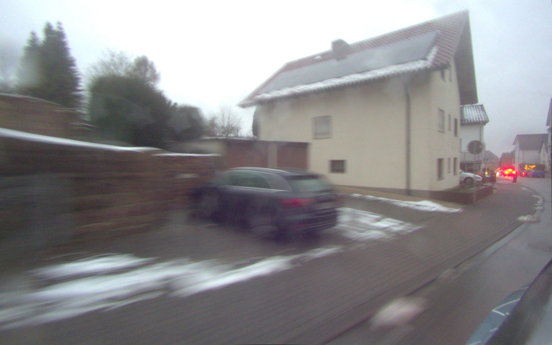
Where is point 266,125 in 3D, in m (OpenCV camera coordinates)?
(-0.37, -2.97, 20.02)

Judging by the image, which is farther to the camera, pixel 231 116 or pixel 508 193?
pixel 231 116

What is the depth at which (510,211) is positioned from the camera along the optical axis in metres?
10.6

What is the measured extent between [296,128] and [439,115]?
26.0ft

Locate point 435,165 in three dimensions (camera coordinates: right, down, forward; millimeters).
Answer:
(7905, -175, 13849)

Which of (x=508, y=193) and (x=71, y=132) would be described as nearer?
(x=71, y=132)

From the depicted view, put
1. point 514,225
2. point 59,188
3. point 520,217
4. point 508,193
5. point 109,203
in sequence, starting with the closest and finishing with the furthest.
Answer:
point 59,188 → point 109,203 → point 514,225 → point 520,217 → point 508,193

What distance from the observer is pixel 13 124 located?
5678 millimetres

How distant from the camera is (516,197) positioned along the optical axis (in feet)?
52.5

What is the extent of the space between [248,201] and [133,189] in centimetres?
238

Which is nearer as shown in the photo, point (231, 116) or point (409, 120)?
point (409, 120)

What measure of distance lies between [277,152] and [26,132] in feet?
30.0

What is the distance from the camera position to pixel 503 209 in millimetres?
11001

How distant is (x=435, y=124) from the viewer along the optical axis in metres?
13.8

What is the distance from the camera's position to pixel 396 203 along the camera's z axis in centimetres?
1146

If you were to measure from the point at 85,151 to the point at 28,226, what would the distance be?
147 cm

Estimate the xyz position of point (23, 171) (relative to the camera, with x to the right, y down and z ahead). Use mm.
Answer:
(-3987, 33, 4568)

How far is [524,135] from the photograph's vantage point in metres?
74.3

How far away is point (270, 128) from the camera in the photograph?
65.1 feet

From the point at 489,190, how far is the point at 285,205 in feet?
53.9

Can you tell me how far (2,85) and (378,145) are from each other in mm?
41510

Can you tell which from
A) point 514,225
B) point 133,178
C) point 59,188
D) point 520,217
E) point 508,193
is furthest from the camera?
point 508,193

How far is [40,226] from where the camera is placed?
459cm
